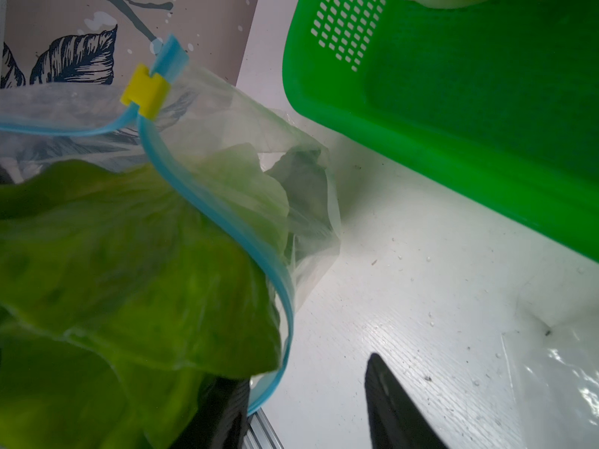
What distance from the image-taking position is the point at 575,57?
0.571ft

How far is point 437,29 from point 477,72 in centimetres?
6.3

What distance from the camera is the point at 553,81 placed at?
18.2cm

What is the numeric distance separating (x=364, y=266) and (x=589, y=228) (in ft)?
0.637

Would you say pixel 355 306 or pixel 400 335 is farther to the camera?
pixel 355 306

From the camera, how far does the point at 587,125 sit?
0.168 m

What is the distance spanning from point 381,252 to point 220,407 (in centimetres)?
23.2

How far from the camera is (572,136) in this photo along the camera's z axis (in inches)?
6.82

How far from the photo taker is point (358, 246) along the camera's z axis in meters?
0.293

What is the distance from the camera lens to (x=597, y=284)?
0.532 ft

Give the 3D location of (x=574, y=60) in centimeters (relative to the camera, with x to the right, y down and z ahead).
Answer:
(19.7, -11.0, 17.4)

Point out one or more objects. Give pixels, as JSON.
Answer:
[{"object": "protruding cabbage", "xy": [108, 272]}]

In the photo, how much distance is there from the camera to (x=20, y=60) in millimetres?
393

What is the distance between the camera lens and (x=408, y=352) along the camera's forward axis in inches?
9.64

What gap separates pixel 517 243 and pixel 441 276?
0.204ft

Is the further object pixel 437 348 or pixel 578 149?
pixel 437 348

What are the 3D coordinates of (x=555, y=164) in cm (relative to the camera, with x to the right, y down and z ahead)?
(18.6, -4.1, 17.9)

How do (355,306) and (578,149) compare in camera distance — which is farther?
(355,306)
